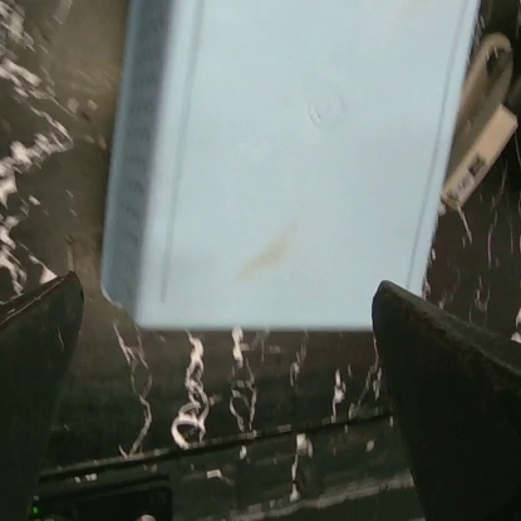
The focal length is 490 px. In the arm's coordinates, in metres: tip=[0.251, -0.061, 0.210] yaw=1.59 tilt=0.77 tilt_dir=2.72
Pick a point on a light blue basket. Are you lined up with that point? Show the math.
Light blue basket: at (296, 49)
Going straight down, the gripper lands at: (142, 219)
Offset right in the picture ≈ 0.085 m
Offset up in the picture ≈ 0.088 m
Picture right, in the arm's axes = (cos(yaw), sin(yaw)) = (cos(1.59), sin(1.59)) = (-0.019, 1.000)
Picture up, in the arm's axes = (-sin(yaw), cos(yaw)) = (-1.000, -0.019)
Move = offset right * picture right + offset up * picture up = 0.085 * (-0.019, 1.000) + 0.088 * (-1.000, -0.019) = (-0.090, 0.083) m
New position = tip + move = (0.251, -0.061) + (-0.090, 0.083) = (0.161, 0.022) m
Distance to move = sqrt((-0.090)^2 + 0.083^2) = 0.122 m
Lined up (within 0.02 m)? 0.122 >= 0.02, so no
